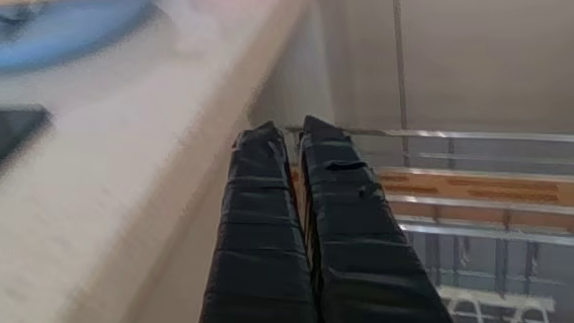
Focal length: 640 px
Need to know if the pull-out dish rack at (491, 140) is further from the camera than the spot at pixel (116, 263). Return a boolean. true
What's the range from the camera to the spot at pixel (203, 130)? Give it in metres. 0.382 metres
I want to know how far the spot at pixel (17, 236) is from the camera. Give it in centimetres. 31.1 centimetres
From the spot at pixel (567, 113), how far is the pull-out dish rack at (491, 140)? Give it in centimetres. 10.0 centimetres
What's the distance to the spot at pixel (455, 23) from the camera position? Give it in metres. 0.810 metres
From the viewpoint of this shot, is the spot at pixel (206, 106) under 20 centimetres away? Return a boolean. false
